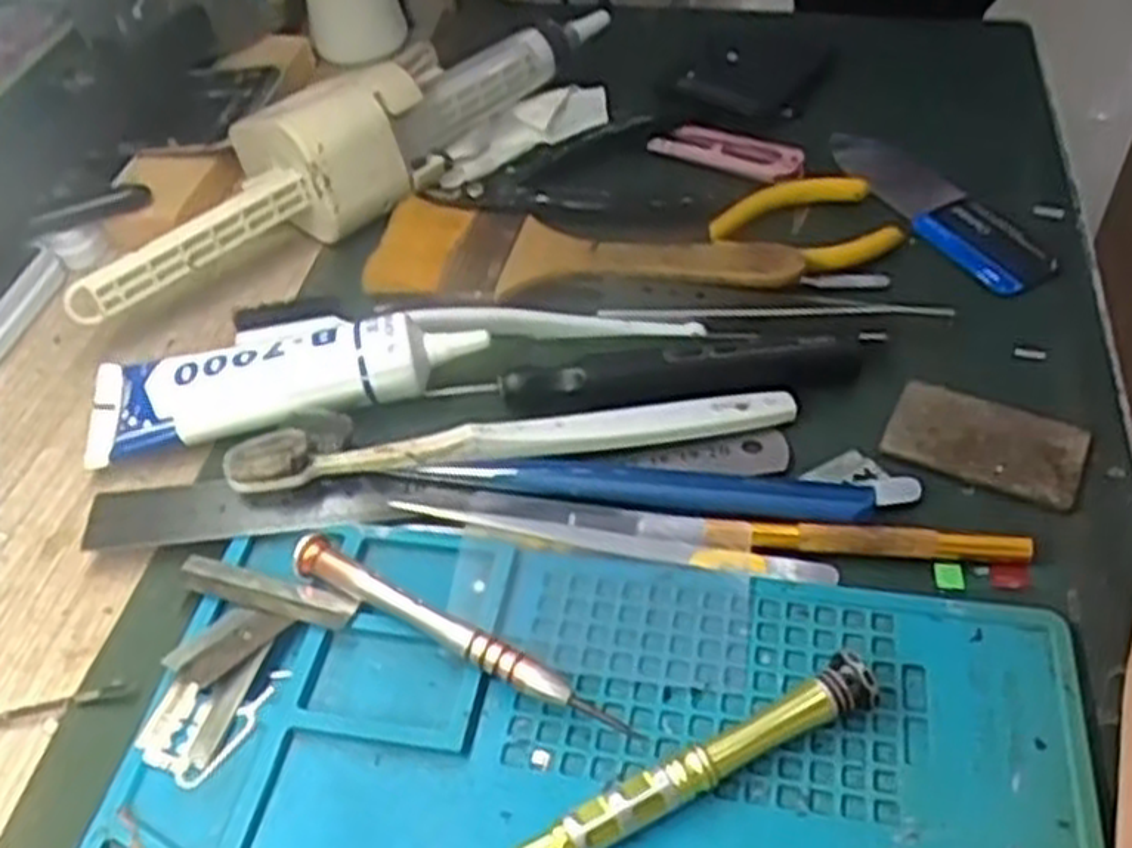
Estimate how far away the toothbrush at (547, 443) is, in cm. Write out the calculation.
Edges: (224, 465), (794, 399)
Actual span across the view ≈ 18.6 cm
Span in pixels = √((794 - 224)² + (465 - 399)²) = 574 px
Focal length ≈ 1070 px
Distance = focal length × actual span / span in pixels = 1070 × 18.6 / 574 = 34.7 cm
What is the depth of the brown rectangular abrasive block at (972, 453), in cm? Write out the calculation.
Edges: (891, 414), (1083, 473)
Actual span across the view ≈ 6.6 cm
Span in pixels = √((1083 - 891)² + (473 - 414)²) = 201 px
Distance = focal length × actual span / span in pixels = 1070 × 6.6 / 201 = 35.1 cm
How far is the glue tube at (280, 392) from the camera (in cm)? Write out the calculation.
Edges: (89, 423), (486, 331)
Actual span across the view ≈ 14.1 cm
Span in pixels = √((486 - 89)² + (423 - 331)²) = 408 px
Distance = focal length × actual span / span in pixels = 1070 × 14.1 / 408 = 37.0 cm
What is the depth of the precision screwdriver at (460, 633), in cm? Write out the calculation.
Edges: (294, 548), (630, 727)
Actual span across the view ≈ 10.8 cm
Span in pixels = √((630 - 294)² + (727 - 548)²) = 381 px
Distance = focal length × actual span / span in pixels = 1070 × 10.8 / 381 = 30.3 cm
